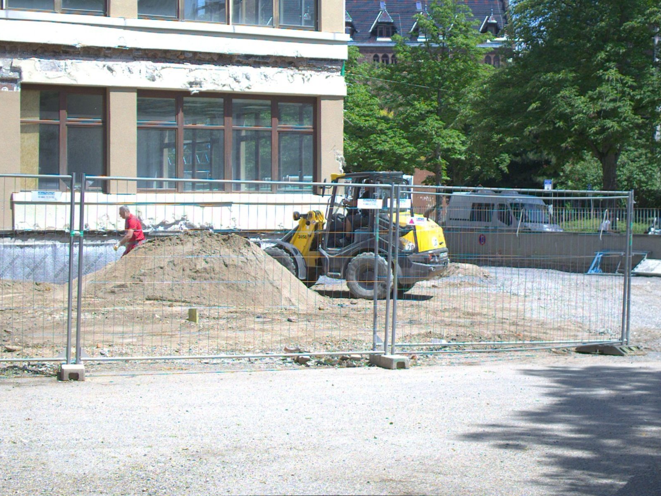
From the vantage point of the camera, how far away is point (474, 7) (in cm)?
5621

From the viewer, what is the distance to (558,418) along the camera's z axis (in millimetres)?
11613

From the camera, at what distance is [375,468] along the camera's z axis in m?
9.14

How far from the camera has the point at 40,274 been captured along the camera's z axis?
3335cm

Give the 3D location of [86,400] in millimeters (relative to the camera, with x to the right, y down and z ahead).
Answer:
(-2182, 1353, 12650)

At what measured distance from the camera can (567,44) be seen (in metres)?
46.7

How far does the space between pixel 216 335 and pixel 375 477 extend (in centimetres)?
1054

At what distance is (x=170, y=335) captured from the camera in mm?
19182

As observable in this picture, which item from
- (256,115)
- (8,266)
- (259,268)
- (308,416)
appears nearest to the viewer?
(308,416)

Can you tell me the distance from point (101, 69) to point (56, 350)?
61.3ft

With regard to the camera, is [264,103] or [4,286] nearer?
[4,286]

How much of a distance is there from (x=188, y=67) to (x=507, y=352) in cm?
2022

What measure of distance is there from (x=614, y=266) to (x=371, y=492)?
113ft

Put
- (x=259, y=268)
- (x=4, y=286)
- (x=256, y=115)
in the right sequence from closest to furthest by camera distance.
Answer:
(x=259, y=268) < (x=4, y=286) < (x=256, y=115)

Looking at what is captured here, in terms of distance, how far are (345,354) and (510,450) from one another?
7.26 metres

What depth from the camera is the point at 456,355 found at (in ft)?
55.4

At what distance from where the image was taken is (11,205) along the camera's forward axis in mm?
33006

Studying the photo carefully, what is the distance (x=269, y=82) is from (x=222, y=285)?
12356 millimetres

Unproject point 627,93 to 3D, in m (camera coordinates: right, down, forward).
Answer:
(9.17, -4.75, 43.78)

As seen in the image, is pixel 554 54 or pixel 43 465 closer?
pixel 43 465

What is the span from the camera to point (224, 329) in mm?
19612

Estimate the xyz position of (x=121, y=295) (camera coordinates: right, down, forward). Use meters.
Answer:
(-3.70, 0.84, 25.04)

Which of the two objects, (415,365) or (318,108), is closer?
(415,365)
